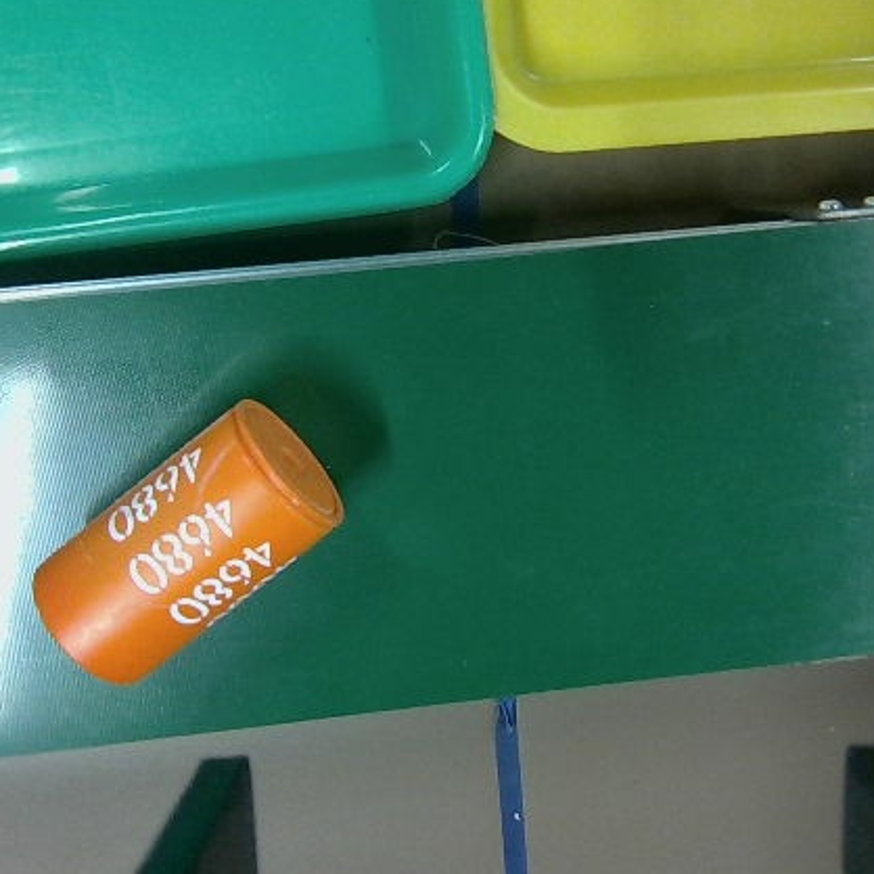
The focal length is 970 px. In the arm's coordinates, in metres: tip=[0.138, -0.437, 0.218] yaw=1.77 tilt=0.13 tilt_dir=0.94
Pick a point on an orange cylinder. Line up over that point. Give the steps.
Orange cylinder: at (203, 532)
Where the gripper would land: (466, 506)
Error right in the picture ≈ -0.075 m
Error up in the picture ≈ 0.008 m (measured in the arm's xy plane; from this camera angle, the point appears below the landing spot)
Picture right, in the arm's axes = (cos(yaw), sin(yaw)) = (cos(1.77), sin(1.77)) = (-0.198, 0.980)
Picture up, in the arm's axes = (-sin(yaw), cos(yaw)) = (-0.980, -0.198)
Move = error right × picture right + error up × picture up = -0.075 × (-0.198, 0.980) + 0.008 × (-0.980, -0.198) = (0.007, -0.075) m
Goal = tip + move = (0.138, -0.437) + (0.007, -0.075) = (0.145, -0.512) m
Length of the move = √(0.007² + (-0.075)²) = 0.075 m
Already lined up (within 0.02 m)? 0.075 ≥ 0.02, so no
